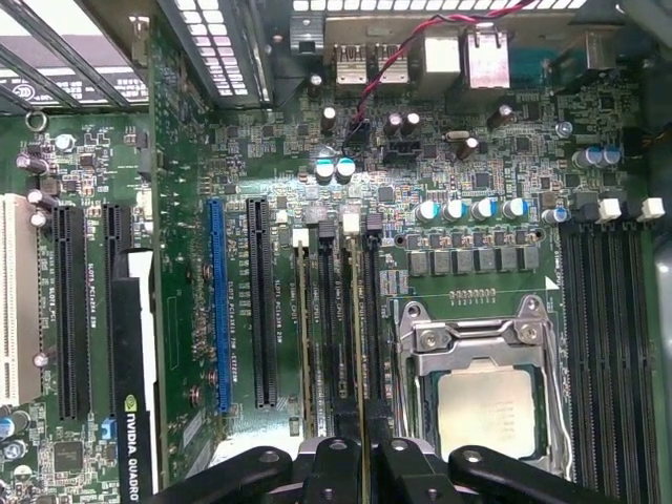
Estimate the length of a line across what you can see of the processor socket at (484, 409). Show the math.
Real span ≈ 4.4 cm
Endpoints: (438, 411), (535, 407)
Apparent span = √((535 − 438)² + (411 − 407)²) = 97 px
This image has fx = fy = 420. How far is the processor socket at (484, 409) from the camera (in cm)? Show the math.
Depth = focal length × real span / apparent span = 420 × 4.4 / 97 = 19.1 cm
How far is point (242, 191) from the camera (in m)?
0.187
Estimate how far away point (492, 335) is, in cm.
18.7
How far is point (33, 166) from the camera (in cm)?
17.4
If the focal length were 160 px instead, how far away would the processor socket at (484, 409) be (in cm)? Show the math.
Depth = focal length × real span / apparent span = 160 × 4.4 / 97 = 7.3 cm
